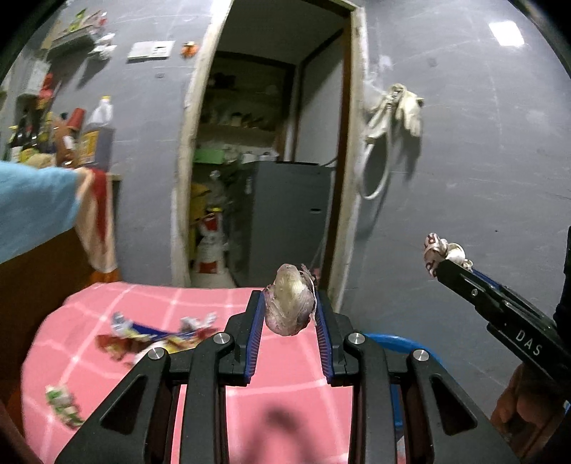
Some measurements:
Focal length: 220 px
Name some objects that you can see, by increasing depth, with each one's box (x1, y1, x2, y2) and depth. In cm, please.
- crumpled plastic wrapper: [263, 264, 317, 336]; 11.3 cm
- crumpled plastic wrapper: [95, 312, 218, 365]; 20.3 cm
- white rubber glove: [395, 89, 423, 137]; 63.1 cm
- white rubber glove: [366, 94, 392, 143]; 75.2 cm
- white hose: [357, 95, 400, 200]; 86.0 cm
- gray refrigerator: [226, 161, 334, 287]; 122.0 cm

